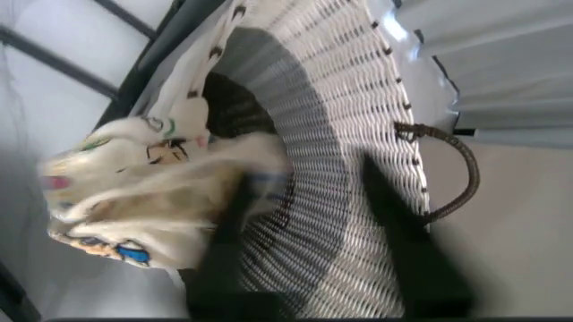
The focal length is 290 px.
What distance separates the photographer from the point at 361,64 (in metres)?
0.363

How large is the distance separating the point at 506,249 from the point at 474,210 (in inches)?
5.55

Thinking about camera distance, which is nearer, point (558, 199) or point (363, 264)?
point (363, 264)

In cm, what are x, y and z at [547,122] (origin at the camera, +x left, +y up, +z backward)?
(-100.0, 15.0, -109.5)

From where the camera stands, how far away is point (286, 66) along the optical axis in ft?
1.471

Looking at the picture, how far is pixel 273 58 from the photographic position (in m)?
0.445

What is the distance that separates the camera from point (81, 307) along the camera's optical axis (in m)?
0.560

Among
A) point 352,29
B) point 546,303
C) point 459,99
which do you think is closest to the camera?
point 352,29

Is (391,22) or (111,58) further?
(391,22)

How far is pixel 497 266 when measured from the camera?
87.2cm

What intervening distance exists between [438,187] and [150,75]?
1006 millimetres

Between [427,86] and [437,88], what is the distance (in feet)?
0.266

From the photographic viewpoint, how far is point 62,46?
51.1cm

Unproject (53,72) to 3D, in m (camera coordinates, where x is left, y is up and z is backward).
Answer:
(0.407, 0.156, -0.506)

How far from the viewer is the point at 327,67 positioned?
40.6cm

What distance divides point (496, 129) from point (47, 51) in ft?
4.836

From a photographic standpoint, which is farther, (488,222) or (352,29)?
(488,222)

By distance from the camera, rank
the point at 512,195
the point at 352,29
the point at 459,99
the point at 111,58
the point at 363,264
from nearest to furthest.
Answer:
the point at 352,29 → the point at 363,264 → the point at 111,58 → the point at 512,195 → the point at 459,99

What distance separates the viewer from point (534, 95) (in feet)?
3.672

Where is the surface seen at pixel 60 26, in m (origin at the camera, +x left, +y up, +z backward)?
(0.395, 0.238, -0.507)

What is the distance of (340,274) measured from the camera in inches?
18.86

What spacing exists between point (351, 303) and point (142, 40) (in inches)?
24.30

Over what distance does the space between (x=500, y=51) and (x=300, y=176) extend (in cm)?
96.2
